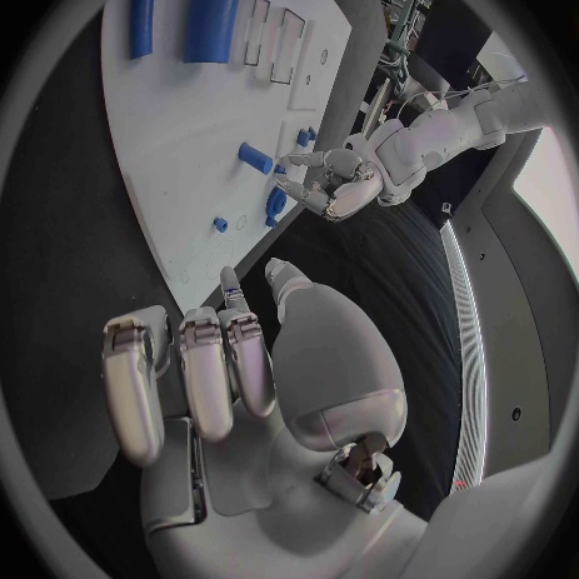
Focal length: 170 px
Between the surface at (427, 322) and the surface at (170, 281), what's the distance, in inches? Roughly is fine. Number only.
58

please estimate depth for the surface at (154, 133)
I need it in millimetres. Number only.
77

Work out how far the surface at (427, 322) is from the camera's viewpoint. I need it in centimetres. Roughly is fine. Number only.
101

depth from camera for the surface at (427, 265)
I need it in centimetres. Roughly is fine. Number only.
139

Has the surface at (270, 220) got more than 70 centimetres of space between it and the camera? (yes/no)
No

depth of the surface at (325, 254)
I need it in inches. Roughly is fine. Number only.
39

